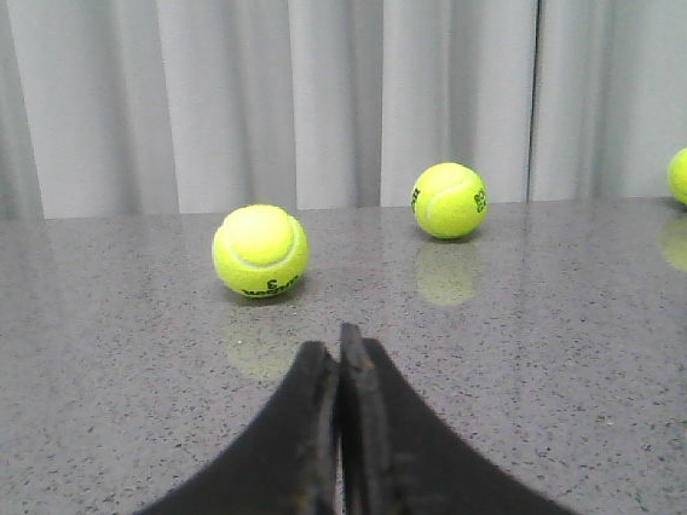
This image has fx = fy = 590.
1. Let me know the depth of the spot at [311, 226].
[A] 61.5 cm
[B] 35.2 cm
A
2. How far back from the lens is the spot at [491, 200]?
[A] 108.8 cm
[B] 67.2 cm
B
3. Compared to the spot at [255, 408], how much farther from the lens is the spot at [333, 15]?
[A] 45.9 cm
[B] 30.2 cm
B
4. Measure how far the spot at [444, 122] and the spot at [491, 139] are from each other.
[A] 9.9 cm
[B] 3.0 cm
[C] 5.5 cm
C
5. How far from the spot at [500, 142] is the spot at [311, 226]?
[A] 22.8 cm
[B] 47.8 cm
A
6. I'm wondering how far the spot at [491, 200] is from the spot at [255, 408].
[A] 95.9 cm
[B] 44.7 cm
B
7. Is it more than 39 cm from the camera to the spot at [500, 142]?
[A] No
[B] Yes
B
